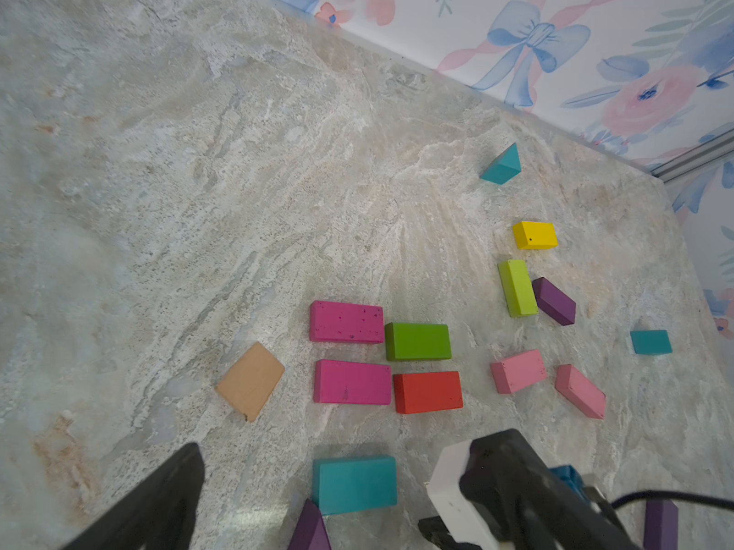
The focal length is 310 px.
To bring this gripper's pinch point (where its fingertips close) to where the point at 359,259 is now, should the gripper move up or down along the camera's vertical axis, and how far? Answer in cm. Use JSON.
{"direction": "up", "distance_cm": 6.5}

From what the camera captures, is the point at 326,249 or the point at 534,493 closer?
the point at 534,493

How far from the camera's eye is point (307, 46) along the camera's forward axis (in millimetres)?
332

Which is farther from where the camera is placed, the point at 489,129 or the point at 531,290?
the point at 489,129

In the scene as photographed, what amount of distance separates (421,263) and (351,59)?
23.6 centimetres

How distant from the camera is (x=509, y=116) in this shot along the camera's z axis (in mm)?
477

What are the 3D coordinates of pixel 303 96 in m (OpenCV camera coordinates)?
(-0.065, -0.169, 0.310)

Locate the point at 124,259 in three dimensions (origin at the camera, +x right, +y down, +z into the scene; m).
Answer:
(-0.164, -0.010, 0.200)

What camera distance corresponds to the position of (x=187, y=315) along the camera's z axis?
20.7 centimetres

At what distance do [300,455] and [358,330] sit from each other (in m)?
0.093

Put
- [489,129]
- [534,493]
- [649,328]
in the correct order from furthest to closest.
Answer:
[649,328] → [489,129] → [534,493]

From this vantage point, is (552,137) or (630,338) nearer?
(630,338)

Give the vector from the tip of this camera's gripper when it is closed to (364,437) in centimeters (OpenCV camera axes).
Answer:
(0.2, 6.8, 14.6)

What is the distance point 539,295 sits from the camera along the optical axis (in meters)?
0.368

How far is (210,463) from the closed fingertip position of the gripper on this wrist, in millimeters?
148

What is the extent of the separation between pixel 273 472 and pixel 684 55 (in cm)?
72.3

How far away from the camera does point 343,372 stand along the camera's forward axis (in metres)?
0.231

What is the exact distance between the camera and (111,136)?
21.8 cm

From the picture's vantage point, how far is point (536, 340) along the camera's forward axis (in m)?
0.361

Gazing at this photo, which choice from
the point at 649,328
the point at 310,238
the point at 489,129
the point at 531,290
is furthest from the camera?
the point at 649,328

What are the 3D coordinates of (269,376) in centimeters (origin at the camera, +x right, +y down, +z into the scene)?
(-6.7, 6.5, 20.7)

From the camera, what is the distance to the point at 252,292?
23.2 cm

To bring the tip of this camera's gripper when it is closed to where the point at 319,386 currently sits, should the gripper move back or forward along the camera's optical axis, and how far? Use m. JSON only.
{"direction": "forward", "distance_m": 0.128}

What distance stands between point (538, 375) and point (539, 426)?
0.050 metres

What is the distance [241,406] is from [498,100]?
1.760 ft

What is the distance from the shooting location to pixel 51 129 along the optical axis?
202 millimetres

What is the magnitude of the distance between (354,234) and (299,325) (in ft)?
0.316
